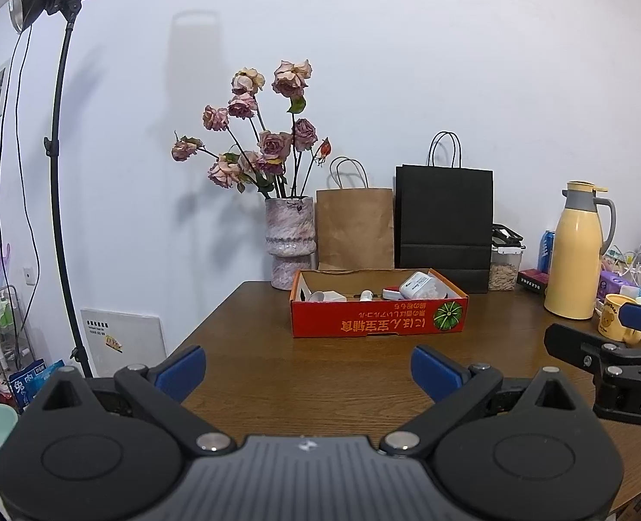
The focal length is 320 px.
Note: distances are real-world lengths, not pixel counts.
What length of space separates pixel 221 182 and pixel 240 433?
21.25 inches

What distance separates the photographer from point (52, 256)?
1013 mm

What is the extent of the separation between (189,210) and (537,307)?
3.358 feet

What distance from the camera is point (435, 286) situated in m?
0.58

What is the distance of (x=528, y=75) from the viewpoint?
0.75m

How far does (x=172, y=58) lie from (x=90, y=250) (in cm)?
76.0

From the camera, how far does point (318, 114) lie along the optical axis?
2.777 feet

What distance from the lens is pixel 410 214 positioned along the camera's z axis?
781mm

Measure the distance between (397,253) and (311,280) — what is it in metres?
0.24

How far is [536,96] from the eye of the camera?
76.1cm

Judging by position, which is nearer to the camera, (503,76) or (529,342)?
(529,342)

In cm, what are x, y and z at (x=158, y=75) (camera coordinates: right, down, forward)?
(-53.1, -62.1, 84.3)

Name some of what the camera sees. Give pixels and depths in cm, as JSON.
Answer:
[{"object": "brown paper bag", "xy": [355, 229], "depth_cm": 84.1}, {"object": "wooden table", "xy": [268, 394], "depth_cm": 39.8}, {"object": "black paper bag", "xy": [446, 226], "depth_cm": 77.5}, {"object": "red cardboard box", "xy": [379, 321], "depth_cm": 56.0}]

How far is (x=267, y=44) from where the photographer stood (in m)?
0.81

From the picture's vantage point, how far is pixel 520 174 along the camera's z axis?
2.716 ft

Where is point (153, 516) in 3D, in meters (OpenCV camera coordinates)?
(-0.026, 0.040, 0.033)

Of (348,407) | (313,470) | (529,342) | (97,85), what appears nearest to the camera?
(313,470)

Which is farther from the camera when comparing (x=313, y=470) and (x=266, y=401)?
(x=266, y=401)
